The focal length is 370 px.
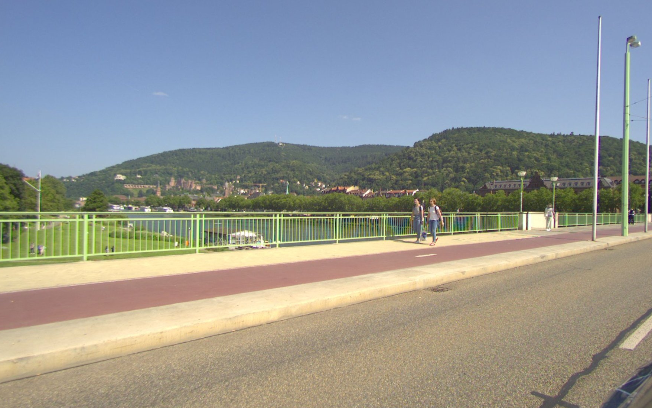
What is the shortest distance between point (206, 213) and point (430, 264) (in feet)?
19.2

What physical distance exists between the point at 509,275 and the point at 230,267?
632cm

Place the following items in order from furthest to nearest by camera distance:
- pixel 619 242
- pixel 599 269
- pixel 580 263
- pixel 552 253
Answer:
pixel 619 242, pixel 552 253, pixel 580 263, pixel 599 269

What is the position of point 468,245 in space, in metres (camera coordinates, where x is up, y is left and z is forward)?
(-1.39, -4.96, 12.77)

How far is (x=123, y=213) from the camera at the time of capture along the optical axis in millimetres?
8545

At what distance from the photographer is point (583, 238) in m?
16.8

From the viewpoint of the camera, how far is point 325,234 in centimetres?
1237

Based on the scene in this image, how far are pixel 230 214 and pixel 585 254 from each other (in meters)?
12.0

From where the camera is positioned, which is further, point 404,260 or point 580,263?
point 580,263

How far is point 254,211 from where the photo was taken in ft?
35.1

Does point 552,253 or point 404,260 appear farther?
point 552,253

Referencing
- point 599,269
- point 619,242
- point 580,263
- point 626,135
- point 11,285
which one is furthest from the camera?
point 626,135

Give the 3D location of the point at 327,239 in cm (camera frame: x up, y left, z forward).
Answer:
(-114, -5, 1244)

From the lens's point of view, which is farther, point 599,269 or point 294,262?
point 599,269

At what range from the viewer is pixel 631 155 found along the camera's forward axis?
66.9ft

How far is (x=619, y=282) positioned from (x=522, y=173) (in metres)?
16.2

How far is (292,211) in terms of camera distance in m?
11.4

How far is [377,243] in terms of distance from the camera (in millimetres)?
12851

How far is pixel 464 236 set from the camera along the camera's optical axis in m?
16.2

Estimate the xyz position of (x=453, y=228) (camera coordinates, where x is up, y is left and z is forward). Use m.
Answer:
(-1.13, -6.09, 17.44)

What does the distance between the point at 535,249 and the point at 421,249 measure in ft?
13.9

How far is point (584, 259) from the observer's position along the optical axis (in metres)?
11.3

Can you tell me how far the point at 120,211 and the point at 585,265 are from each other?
1206cm
